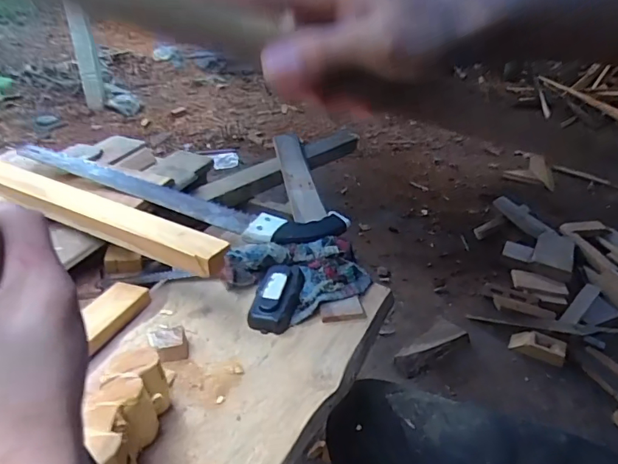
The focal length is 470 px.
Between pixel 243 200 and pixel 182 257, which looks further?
pixel 243 200

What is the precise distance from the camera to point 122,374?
1.413 ft

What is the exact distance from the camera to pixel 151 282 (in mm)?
656

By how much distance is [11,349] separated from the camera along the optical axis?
0.194 m

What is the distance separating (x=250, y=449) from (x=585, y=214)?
2.031 m

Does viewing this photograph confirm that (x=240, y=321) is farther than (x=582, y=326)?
No

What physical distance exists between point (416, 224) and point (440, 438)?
4.827 ft

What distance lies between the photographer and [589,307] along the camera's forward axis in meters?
1.441

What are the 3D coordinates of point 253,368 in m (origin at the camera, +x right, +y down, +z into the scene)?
(-0.061, 0.151, 0.524)

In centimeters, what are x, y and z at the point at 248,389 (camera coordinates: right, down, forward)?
(-6.4, 16.6, 49.9)

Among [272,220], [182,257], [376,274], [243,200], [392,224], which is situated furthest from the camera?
[392,224]

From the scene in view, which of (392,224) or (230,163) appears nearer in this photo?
(392,224)

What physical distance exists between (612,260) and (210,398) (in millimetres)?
1702

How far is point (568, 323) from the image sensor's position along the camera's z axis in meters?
1.394

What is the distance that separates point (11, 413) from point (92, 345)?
14.81 inches

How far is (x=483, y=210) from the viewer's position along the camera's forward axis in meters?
2.051

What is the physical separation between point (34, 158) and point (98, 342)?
1.186 feet

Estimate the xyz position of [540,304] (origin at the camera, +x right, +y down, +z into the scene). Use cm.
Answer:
(72.9, 22.7, 149.0)

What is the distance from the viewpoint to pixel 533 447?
0.489 metres

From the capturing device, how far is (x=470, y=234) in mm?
1873

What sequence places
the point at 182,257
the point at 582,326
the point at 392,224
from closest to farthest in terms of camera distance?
the point at 182,257 < the point at 582,326 < the point at 392,224

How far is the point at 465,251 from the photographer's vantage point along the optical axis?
1793mm

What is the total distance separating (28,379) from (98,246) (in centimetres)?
47.1
